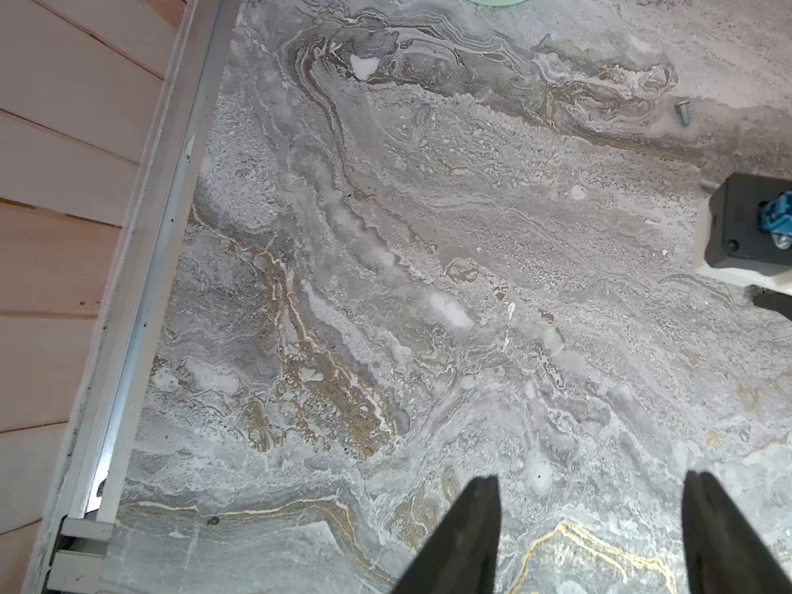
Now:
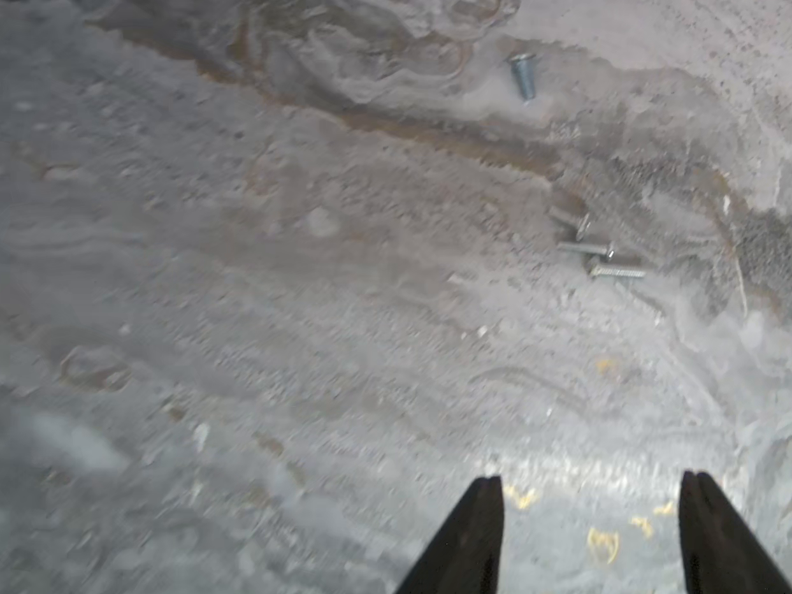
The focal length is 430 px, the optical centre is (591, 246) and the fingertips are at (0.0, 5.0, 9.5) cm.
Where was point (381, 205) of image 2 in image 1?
[608, 183]
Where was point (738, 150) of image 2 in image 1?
out of view
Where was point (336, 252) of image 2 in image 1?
[585, 208]
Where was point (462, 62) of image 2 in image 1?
[649, 109]
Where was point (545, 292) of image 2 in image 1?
[699, 229]
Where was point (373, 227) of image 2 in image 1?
[604, 194]
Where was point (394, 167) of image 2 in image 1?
[615, 163]
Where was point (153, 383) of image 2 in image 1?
[490, 279]
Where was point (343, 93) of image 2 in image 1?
[590, 128]
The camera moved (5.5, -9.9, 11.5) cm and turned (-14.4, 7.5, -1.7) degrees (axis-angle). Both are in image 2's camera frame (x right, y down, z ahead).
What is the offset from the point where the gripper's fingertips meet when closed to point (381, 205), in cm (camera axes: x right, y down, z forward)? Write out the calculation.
In image 1: (608, 183)
Lens distortion: small
Corrected for the turn = (608, 183) rotated by (14.4, -7.5, 1.7) degrees = (554, 65)
Shift in x = 554 - 381 = 173 px
Pixels from centre = 554 - 591 = -37 px
Depth = (focal length × move right - pixels from centre × move ahead) / shift = (430 × 5.5 - (-37) × 11.5) / 173 = (2365 - (-425.5)) / 173 = 2790.5 / 173 = 16.1 cm
Right of the camera = (x - centre x) × depth / focal length = (381 - 591) × 16.1 / 430 = -7.9 cm
Down from the camera = (y - centre y) × depth / focal length = (205 - 246) × 16.1 / 430 = -1.5 cm
From the fingertips = (right, down, depth) - fingertips = (-7.9, -1.5, 16.1) - (0.0, 5.0, 9.5) = (-7.9, -6.5, 6.6) cm
Between the fingers? no
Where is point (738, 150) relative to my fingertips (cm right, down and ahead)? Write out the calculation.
In image 1: out of view, so can't triangulate
Depth by eye ≈ 17.6 cm
Right of the camera ≈ 6.1 cm
Down from the camera ≈ -3.7 cm
From the fingertips = (right, down, depth) - fingertips = (6.1, -3.7, 17.6) - (0.0, 5.0, 9.5) = (6.1, -8.7, 8.1) cm
Between the fingers? no
